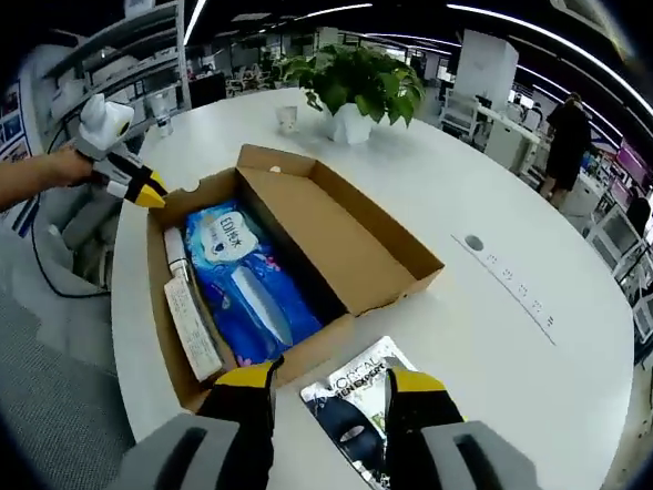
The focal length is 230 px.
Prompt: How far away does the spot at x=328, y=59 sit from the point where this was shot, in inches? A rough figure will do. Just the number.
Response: 16

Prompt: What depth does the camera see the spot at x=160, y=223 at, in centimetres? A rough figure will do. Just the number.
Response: 30

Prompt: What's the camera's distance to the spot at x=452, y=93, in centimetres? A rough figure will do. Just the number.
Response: 229

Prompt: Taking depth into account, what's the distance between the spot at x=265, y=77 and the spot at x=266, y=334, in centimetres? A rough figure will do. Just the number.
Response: 570

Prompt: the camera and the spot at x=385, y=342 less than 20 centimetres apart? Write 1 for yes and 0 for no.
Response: 0

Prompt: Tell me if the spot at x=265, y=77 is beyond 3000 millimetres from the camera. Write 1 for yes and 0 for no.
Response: 1

